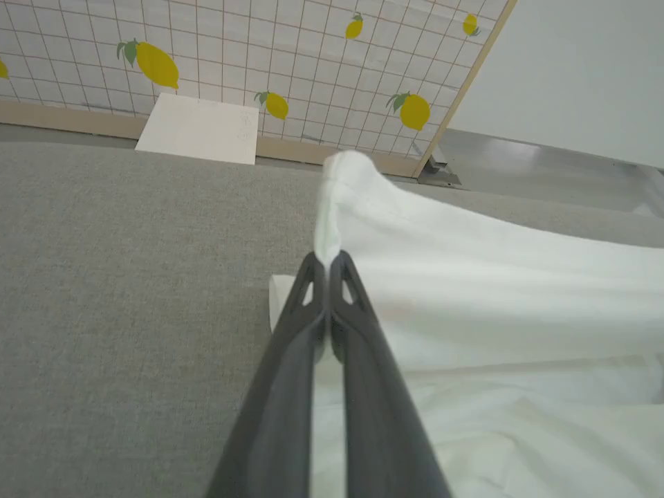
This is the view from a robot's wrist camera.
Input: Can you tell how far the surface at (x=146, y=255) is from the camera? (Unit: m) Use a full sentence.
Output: The estimated depth of the surface at (x=146, y=255) from the camera is 0.251 m.
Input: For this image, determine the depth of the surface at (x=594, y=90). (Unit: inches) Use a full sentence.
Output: The camera sees the surface at (x=594, y=90) at a depth of 41.4 in.
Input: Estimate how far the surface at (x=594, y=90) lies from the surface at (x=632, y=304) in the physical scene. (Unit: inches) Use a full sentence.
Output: From the surface at (x=632, y=304) to the surface at (x=594, y=90) it is 47.3 in.
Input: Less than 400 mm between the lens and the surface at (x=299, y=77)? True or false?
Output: false
